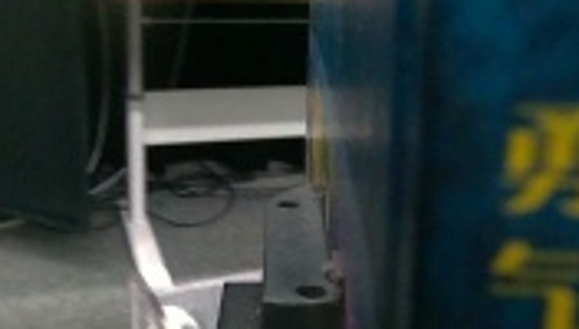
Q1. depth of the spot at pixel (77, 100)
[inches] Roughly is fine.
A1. Close to 63 inches.

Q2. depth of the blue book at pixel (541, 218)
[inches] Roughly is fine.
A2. Close to 2 inches.

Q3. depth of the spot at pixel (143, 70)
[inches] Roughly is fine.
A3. Close to 75 inches.

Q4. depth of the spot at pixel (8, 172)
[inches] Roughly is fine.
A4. Close to 69 inches.

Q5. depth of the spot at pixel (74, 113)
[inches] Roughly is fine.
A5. Close to 64 inches.

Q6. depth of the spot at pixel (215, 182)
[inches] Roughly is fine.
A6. Close to 91 inches.

